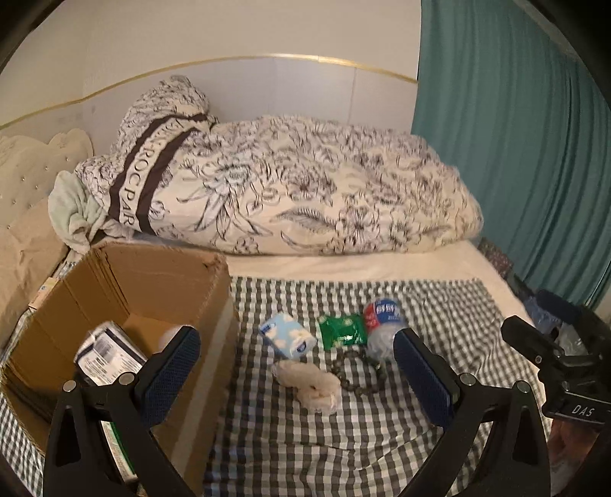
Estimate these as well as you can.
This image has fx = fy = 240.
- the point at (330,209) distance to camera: 0.483 meters.
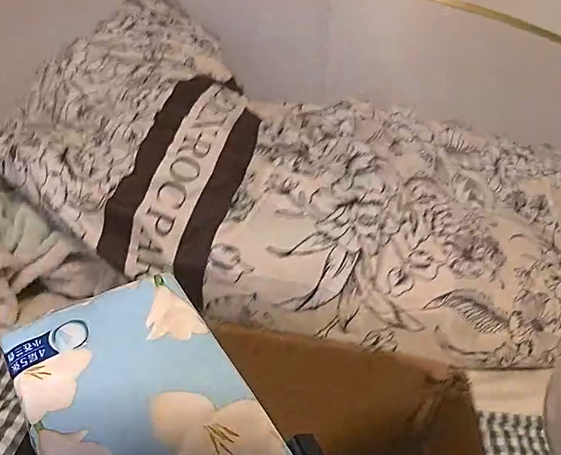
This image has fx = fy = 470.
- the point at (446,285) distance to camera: 0.545 meters.
